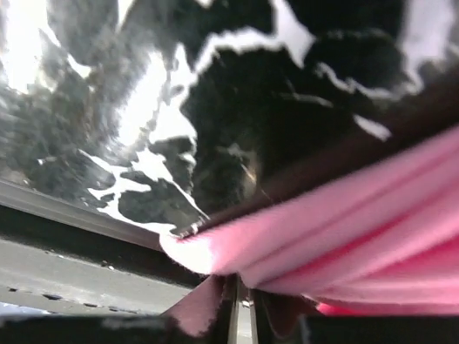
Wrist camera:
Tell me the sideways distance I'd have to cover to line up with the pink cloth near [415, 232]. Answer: The left-right offset of the pink cloth near [415, 232] with respect to the end effector is 3.7 centimetres right.
